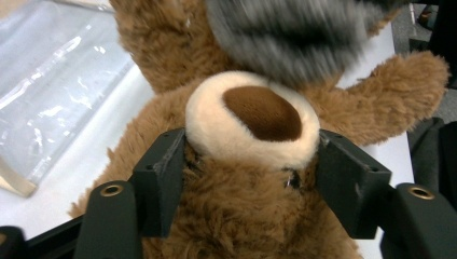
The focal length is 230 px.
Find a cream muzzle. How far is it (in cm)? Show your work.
Position in the image: (251, 119)
Opposite edges: (187, 107), (318, 130)
Size in pixels = √((318 - 187)² + (130 - 107)²) = 133 px
True size ≈ 5.5 cm
Depth = focal length · true size / size in pixels = 230 · 5.5 / 133 = 9.5 cm
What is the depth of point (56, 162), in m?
0.207
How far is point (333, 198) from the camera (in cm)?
8.3
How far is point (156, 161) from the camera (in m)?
0.071
